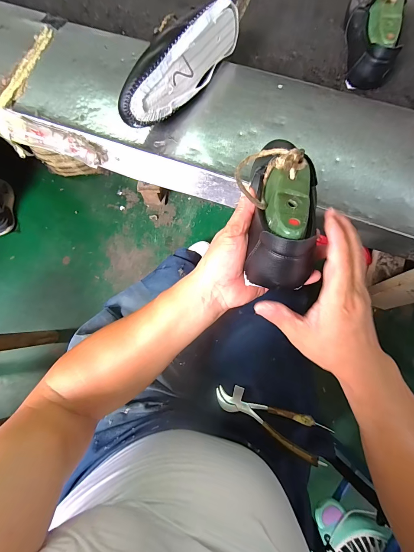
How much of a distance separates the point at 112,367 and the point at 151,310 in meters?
0.073

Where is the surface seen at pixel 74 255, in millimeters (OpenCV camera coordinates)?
(-563, -86, 1161)

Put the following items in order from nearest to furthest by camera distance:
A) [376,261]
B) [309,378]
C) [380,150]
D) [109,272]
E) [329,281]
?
1. [329,281]
2. [380,150]
3. [309,378]
4. [376,261]
5. [109,272]

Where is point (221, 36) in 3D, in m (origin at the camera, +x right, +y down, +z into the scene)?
(0.024, -0.389, 0.444)

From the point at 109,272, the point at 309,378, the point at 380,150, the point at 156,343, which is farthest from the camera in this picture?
the point at 109,272

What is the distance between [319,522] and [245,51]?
989 mm

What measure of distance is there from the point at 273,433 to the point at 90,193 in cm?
118.4

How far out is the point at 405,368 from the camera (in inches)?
39.48

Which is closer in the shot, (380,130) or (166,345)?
(166,345)

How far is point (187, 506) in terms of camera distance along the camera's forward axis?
288 millimetres

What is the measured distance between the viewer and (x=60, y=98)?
0.487 meters

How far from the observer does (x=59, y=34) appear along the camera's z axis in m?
0.527

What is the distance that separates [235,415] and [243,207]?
35.7 centimetres

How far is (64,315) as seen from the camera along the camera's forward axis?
112.3 cm

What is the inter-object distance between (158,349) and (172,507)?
0.159m

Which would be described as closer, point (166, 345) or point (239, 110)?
point (166, 345)

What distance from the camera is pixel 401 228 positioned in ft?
1.280

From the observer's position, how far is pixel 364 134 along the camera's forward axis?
43.1 cm

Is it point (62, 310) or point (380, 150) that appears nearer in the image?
point (380, 150)

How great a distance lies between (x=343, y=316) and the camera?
24.9 centimetres

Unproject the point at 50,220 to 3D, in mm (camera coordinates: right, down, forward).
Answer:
(-680, -241, 1183)

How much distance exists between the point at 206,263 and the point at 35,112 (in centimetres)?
44.7

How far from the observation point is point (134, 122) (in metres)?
0.409
